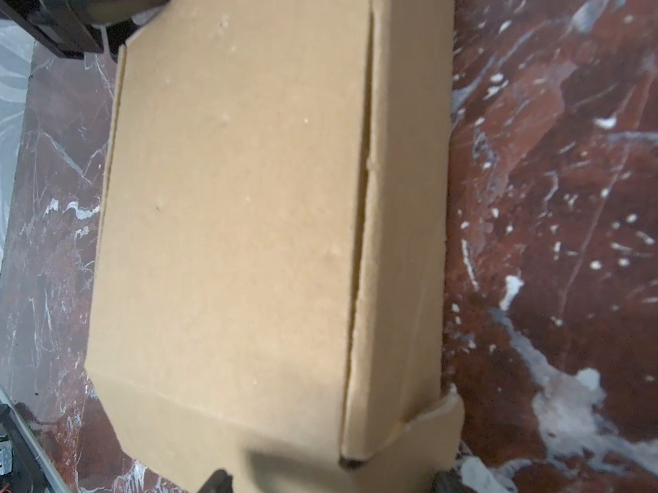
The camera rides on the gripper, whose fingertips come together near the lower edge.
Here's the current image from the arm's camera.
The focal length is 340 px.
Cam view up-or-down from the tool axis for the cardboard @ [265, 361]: Up.
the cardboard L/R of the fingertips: Left.
